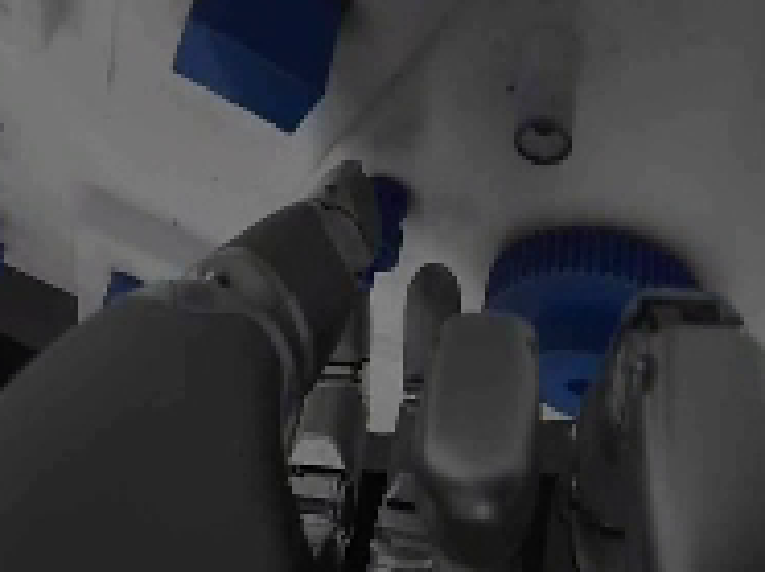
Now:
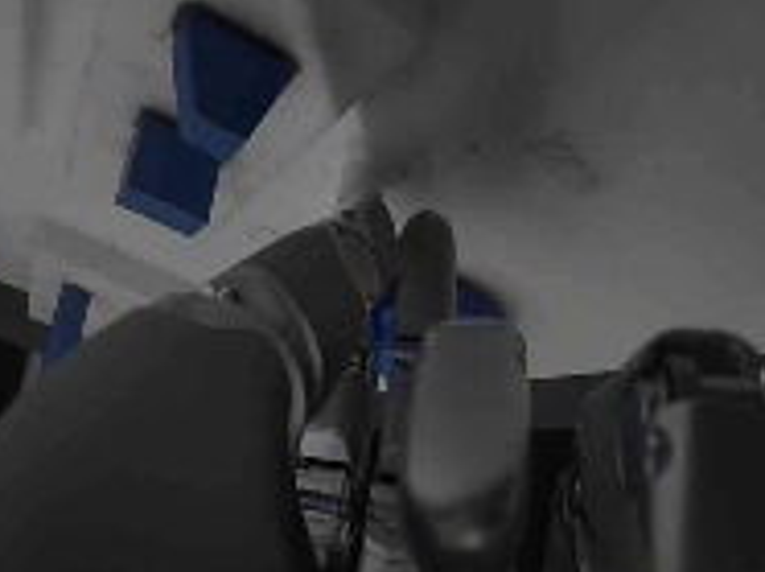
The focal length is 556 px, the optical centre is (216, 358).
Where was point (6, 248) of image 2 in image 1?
[46, 233]
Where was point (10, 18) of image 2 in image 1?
out of view
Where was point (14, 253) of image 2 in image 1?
[56, 238]
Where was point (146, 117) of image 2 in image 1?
out of view
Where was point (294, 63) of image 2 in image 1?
out of view
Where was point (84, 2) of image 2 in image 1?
out of view
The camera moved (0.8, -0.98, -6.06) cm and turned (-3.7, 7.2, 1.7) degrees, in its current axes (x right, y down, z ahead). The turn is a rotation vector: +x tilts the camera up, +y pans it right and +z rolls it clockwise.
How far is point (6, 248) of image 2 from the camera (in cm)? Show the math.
Match in image 1: (46, 233)
Lens distortion: too large to triangulate
Estimated depth: about 29.8 cm
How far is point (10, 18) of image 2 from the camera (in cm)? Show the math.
Match in image 1: out of view, so can't triangulate
Estimated depth: about 11.1 cm
